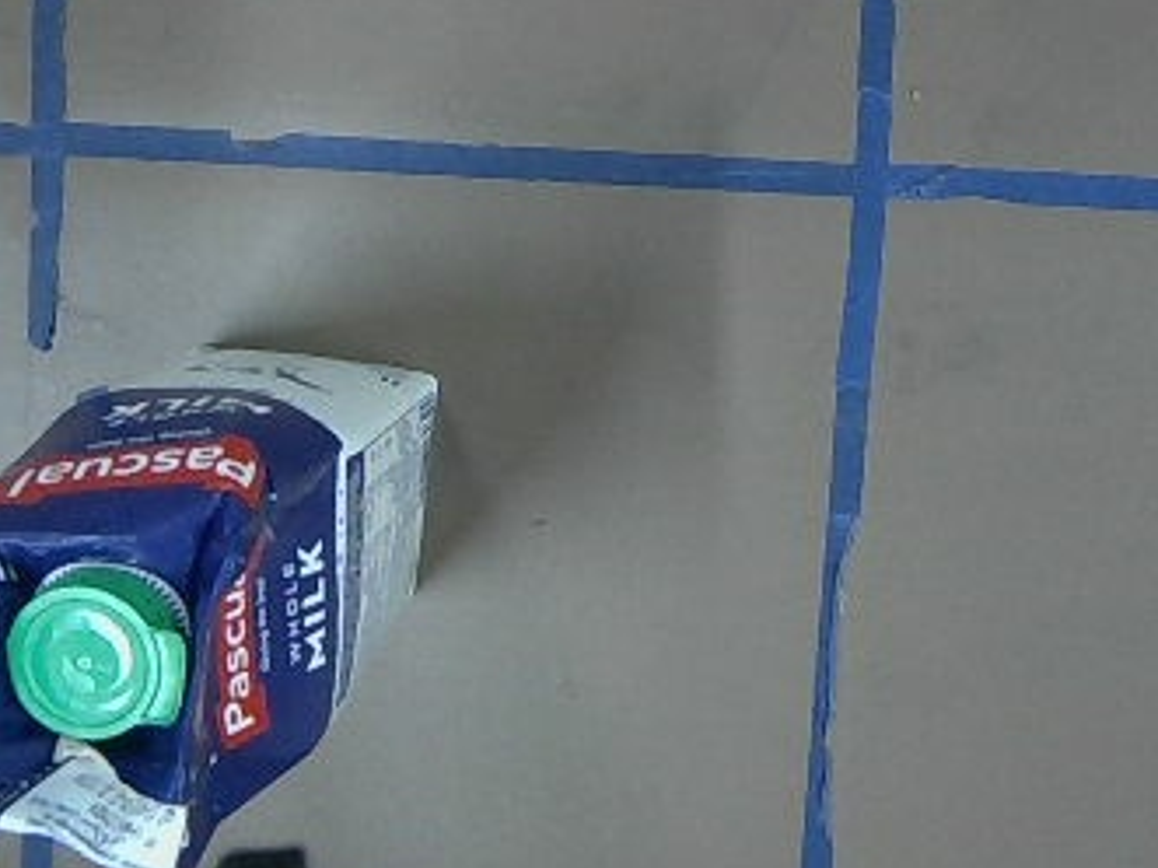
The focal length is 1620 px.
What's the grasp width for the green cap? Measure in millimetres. about 35 mm
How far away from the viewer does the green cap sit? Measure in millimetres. about 302 mm
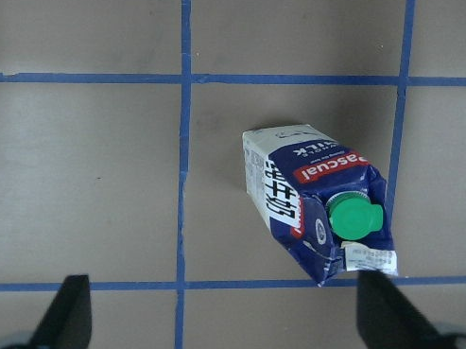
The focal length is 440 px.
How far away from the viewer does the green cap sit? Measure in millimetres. about 295 mm
